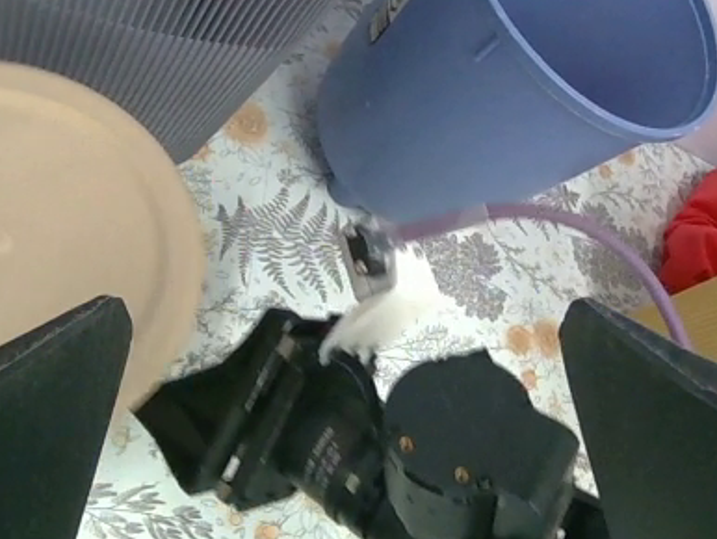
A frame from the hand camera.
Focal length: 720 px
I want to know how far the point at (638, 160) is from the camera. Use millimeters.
approx. 905 millimeters
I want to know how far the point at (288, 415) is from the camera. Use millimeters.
approx. 340 millimeters
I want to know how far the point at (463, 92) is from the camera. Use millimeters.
approx. 469 millimeters
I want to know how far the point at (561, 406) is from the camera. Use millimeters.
approx. 713 millimeters
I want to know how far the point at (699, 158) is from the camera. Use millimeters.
approx. 980 millimeters
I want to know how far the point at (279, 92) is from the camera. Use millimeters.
approx. 662 millimeters
